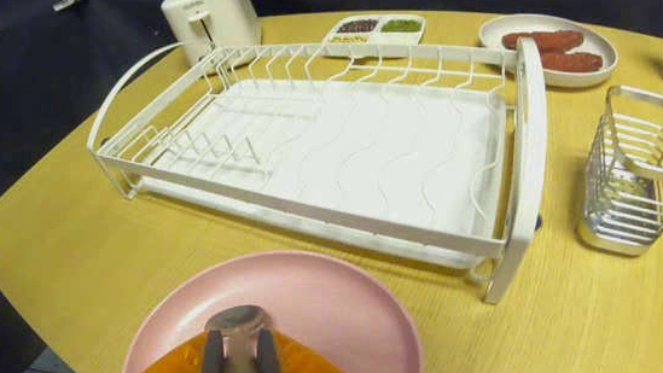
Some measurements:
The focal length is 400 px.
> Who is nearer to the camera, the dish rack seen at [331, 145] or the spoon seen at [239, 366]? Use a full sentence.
In the comparison between the dish rack seen at [331, 145] and the spoon seen at [239, 366], the closer to the camera is the spoon.
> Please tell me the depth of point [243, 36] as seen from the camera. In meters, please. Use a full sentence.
From the lens, point [243, 36] is about 0.573 m away.
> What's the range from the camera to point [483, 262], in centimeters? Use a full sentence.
The camera sees point [483, 262] at a depth of 26.9 cm.
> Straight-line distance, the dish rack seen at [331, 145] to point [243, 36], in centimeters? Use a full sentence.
The direct distance between the dish rack seen at [331, 145] and point [243, 36] works out to 31.2 cm.
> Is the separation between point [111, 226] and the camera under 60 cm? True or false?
true
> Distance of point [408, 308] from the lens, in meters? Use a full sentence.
Along the camera's viewing axis, point [408, 308] is 0.254 m out.
